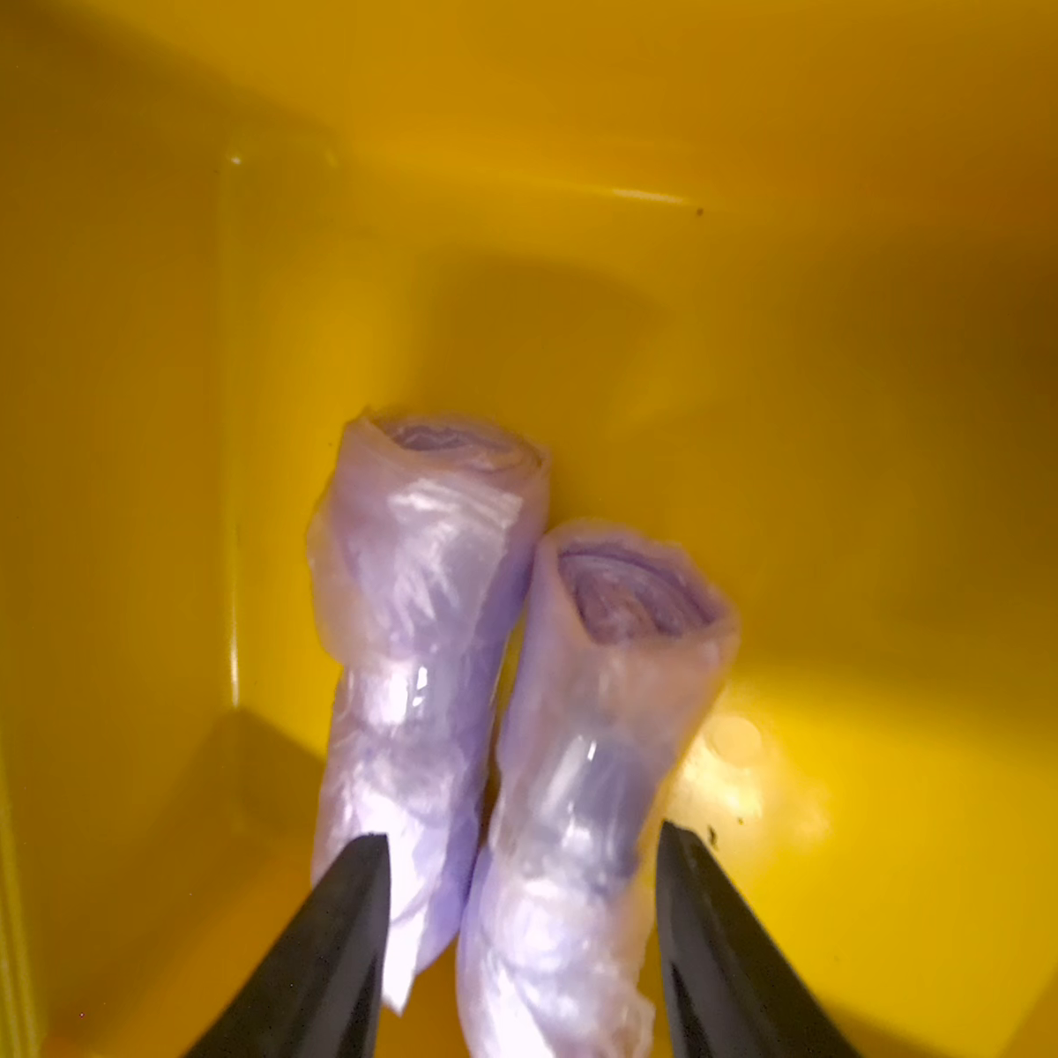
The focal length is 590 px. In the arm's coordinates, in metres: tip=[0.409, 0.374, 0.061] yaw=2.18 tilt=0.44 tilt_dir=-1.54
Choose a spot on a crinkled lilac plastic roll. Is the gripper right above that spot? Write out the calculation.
Crinkled lilac plastic roll: at (432, 509)
Where the gripper would land: (528, 864)
Gap right in the image ≈ -0.015 m
Gap up in the image ≈ 0.053 m
Image right, in the arm's axes = (cos(yaw), sin(yaw)) = (cos(2.18), sin(2.18)) = (-0.572, 0.820)
Image up, in the arm's axes = (-sin(yaw), cos(yaw)) = (-0.820, -0.572)
Move = gap right × image right + gap up × image up = -0.015 × (-0.572, 0.820) + 0.053 × (-0.820, -0.572) = (-0.035, -0.043) m
Goal = tip + move = (0.409, 0.374) + (-0.035, -0.043) = (0.374, 0.331) m
Length of the move = √((-0.035)² + (-0.043)²) = 0.055 m
Lined up (within 0.02 m)? 0.055 ≥ 0.02, so no
